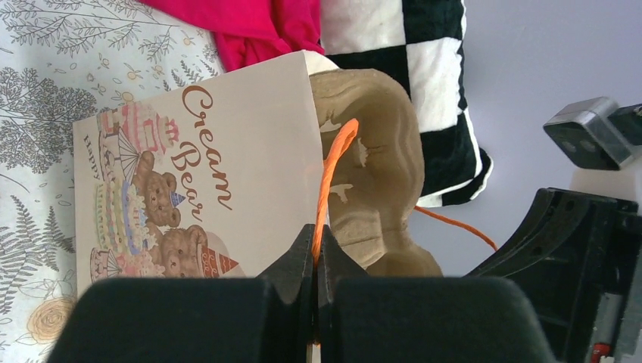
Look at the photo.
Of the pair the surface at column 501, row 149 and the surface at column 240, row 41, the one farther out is the surface at column 501, row 149.
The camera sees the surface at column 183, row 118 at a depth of 0.25 m.
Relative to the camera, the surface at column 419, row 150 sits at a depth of 0.22 m.
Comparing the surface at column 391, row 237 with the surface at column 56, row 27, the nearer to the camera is the surface at column 391, row 237.
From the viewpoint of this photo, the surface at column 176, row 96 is 0.25 m away.
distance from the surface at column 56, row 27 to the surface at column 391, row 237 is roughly 0.35 m
